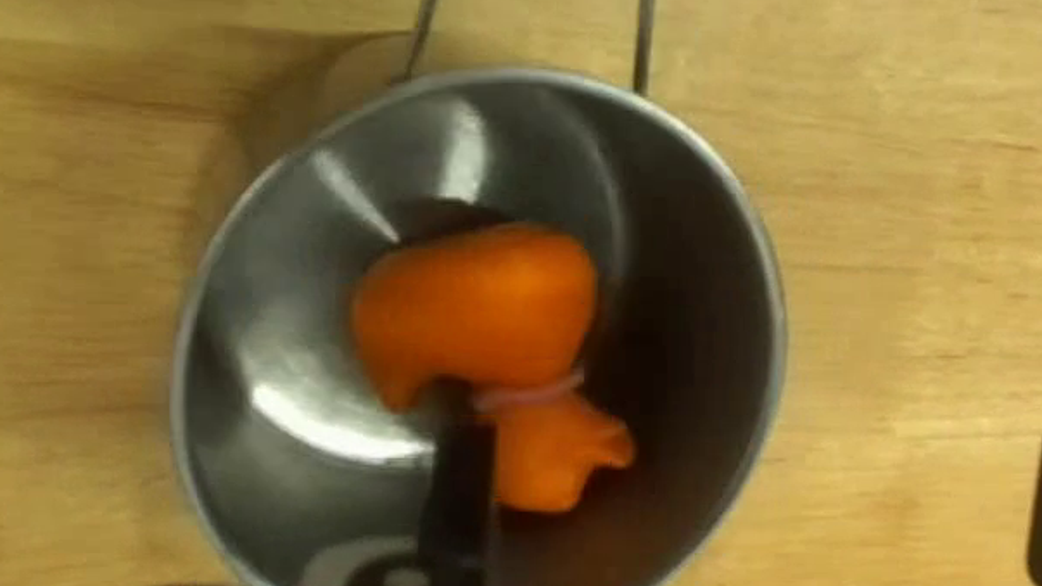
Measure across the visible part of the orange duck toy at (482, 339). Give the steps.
True size ≈ 5.0 cm
Edges: (459, 233), (520, 508)
Apparent size = √((520 - 459)² + (508 - 233)²) = 282 px
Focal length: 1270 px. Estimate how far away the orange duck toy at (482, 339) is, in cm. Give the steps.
Distance from the camera = focal length × true size / apparent size = 1270 × 5.0 / 282 = 22.5 cm
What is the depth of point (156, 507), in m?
0.257
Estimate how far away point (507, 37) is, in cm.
23.9
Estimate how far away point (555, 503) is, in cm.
22.6
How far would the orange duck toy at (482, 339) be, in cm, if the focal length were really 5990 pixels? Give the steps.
Distance from the camera = focal length × true size / apparent size = 5990 × 5.0 / 282 = 106.2 cm
